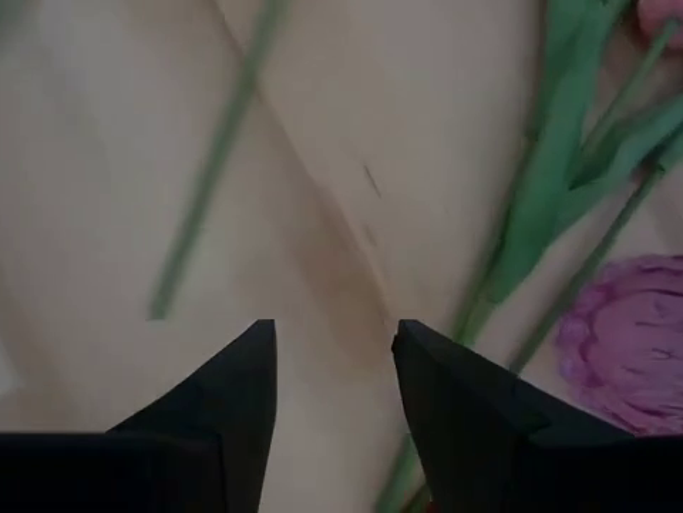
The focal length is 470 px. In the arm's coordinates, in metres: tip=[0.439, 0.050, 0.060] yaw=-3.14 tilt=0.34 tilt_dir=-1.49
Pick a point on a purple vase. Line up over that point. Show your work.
Purple vase: at (655, 335)
Where the gripper would land: (331, 305)
Offset right in the image ≈ 0.116 m
Offset up in the image ≈ -0.009 m
Image right, in the arm's axes = (cos(yaw), sin(yaw)) = (cos(-3.14), sin(-3.14)) = (-1.000, -0.002)
Image up, in the arm's axes = (-sin(yaw), cos(yaw)) = (0.002, -1.000)
Move = offset right · image right + offset up · image up = 0.116 · (-1.000, -0.002) + (-0.009) · (0.002, -1.000) = (-0.116, 0.009) m
New position = tip + move = (0.439, 0.050) + (-0.116, 0.009) = (0.323, 0.059) m
Distance to move = √((-0.116)² + 0.009²) = 0.116 m
Already lined up (within 0.02 m)? 0.116 ≥ 0.02, so no
